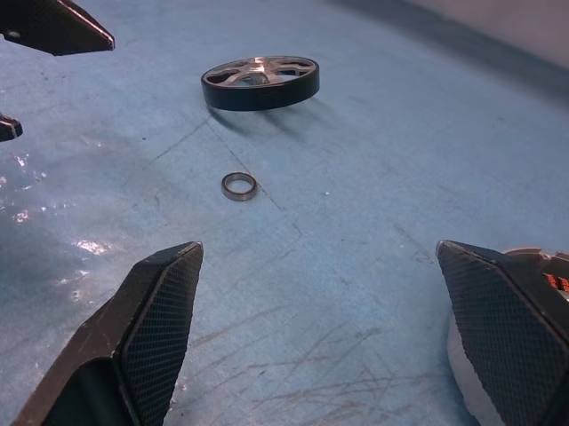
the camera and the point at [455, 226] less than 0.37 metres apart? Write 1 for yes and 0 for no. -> 1
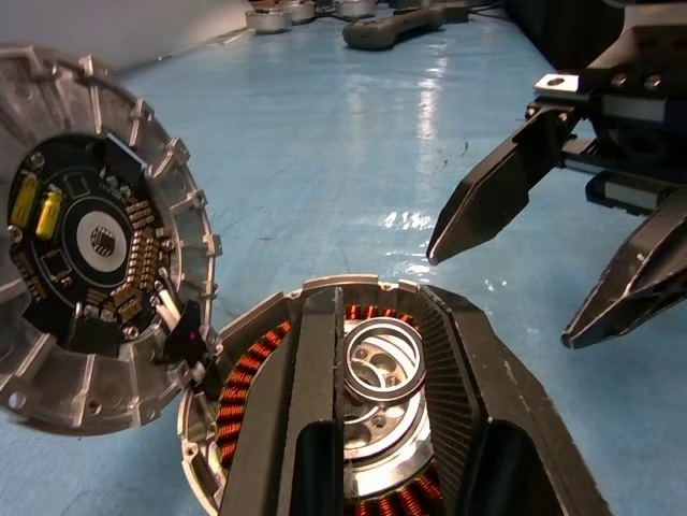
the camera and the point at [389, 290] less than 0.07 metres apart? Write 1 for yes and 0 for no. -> 0
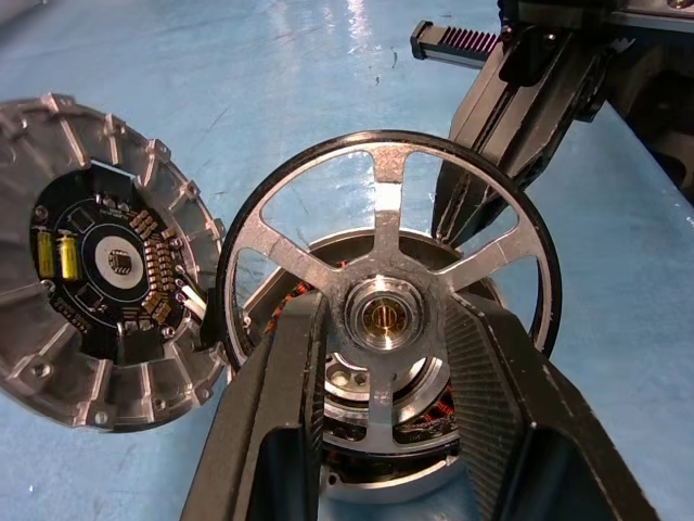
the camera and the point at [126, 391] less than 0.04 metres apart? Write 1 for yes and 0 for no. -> 0
